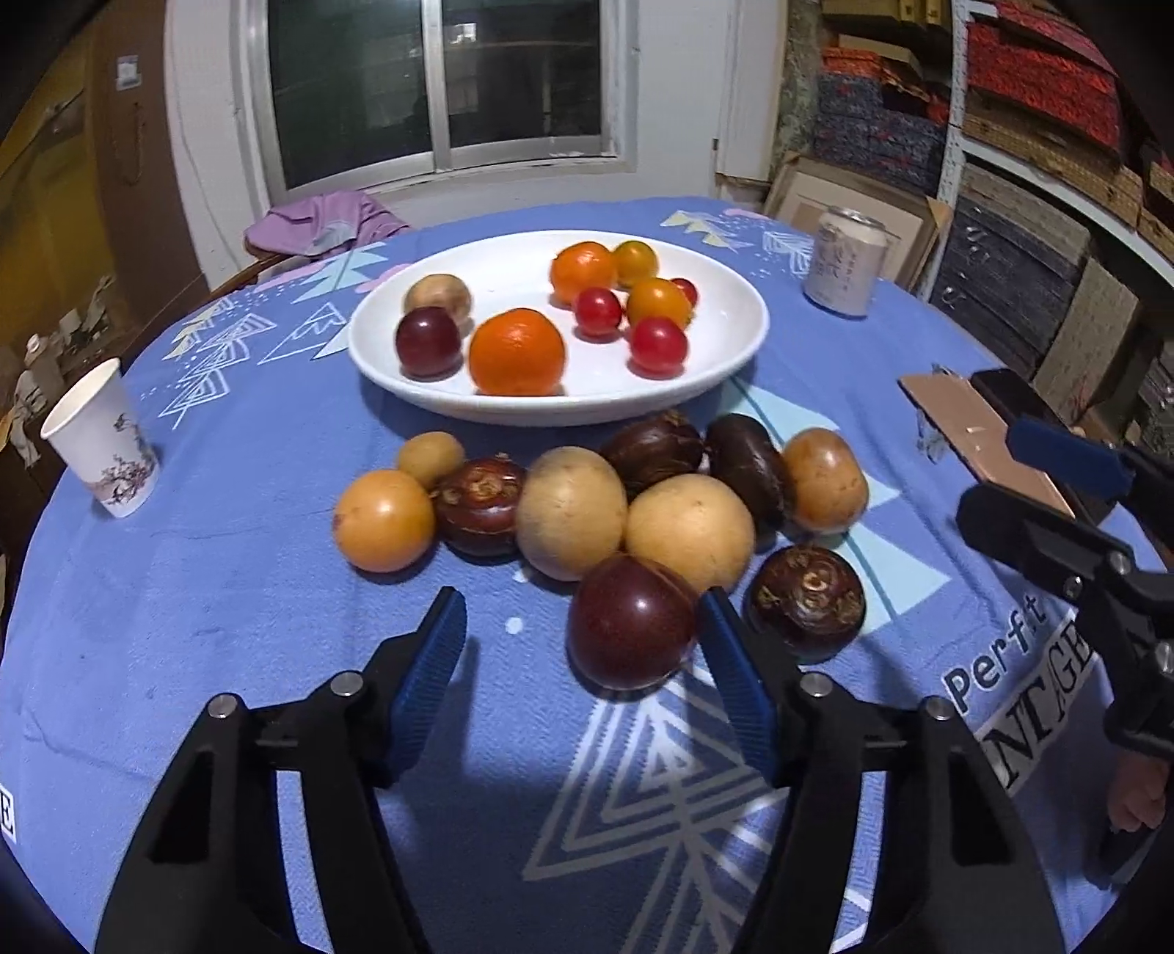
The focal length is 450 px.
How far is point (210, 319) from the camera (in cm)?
37.0
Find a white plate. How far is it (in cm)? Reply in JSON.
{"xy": [558, 412], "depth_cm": 17.4}
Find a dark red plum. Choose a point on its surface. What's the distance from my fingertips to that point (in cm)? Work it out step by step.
Where the fingertips would meet: pixel (578, 601), depth ~ 13.1 cm
Dark red plum: pixel (630, 622), depth ~ 11.4 cm
Ahead = object depth - fingertip depth = 11.4 - 13.1 = -1.7 cm
Right of the fingertips ~ 1.4 cm
Down from the fingertips ~ 0.1 cm
Straight-line distance = sqrt(ahead**2 + right**2 + down**2) = sqrt((-1.7)**2 + 1.4**2 + 0.1**2) = 2.2 cm
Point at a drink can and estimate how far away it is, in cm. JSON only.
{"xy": [844, 260], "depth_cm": 28.8}
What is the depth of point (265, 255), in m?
0.785
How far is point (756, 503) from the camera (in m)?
0.150
